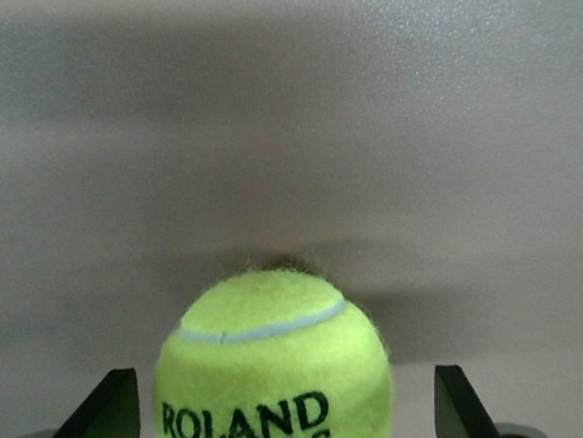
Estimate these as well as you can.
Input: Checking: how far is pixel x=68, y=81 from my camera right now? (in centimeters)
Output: Approximately 15.2 centimeters.
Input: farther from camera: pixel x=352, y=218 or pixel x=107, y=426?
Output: Pixel x=352, y=218.
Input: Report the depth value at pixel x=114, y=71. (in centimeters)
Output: Approximately 15.1 centimeters.
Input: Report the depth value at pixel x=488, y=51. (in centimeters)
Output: Approximately 14.6 centimeters.
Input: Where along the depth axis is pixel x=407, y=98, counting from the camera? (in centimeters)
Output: Approximately 15.2 centimeters.
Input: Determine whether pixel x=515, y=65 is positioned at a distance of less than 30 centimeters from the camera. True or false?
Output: True.
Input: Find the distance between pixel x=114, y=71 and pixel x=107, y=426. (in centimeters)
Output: Approximately 9.9 centimeters.
